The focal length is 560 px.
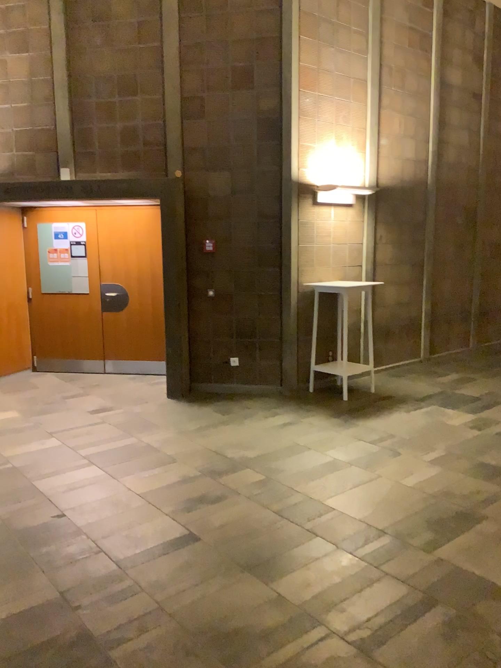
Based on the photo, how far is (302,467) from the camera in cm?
390

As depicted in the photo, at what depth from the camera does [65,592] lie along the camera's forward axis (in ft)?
8.18

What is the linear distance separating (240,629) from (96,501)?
1.45 m

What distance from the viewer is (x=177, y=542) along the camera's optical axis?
2.91 meters

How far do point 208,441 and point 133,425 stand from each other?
0.80 m

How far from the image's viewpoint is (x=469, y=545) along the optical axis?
2.86m

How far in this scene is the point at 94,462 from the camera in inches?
158

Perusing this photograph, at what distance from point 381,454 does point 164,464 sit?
160 cm

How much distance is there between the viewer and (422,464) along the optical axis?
12.8 ft

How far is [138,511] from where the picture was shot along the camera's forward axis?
10.6ft

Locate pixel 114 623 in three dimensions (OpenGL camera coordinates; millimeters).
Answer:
(-553, -1219, -2279)

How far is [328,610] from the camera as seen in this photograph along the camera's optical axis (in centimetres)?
235

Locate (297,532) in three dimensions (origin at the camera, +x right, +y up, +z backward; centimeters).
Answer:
(26, -111, -301)

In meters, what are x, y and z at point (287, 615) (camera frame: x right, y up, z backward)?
(0.16, -1.21, -2.32)

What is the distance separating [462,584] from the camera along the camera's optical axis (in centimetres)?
253
